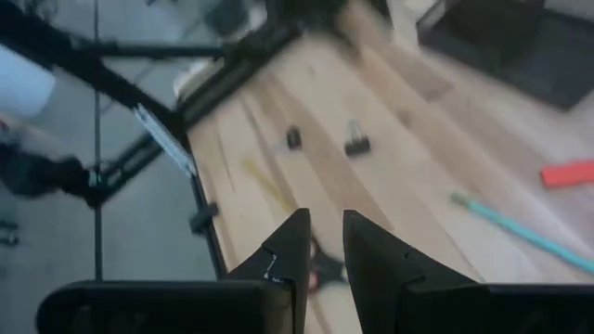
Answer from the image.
From the camera, how far is the spot at x=530, y=183?
30.5 cm.
30 cm: is the spot at x=368, y=140 farther than that from the camera? Write 1 for yes and 0 for no.
1
Does the spot at x=35, y=261 or the spot at x=300, y=129 sit farther from the camera?
The spot at x=35, y=261.
I want to know how far the spot at x=534, y=151 is from the camera.
31.4 cm.
How far does the spot at x=116, y=116 lie from the point of view of this shot?
267.0 cm.
How far away does the spot at x=22, y=290 sit from the point where this was shot?
225.9 cm.
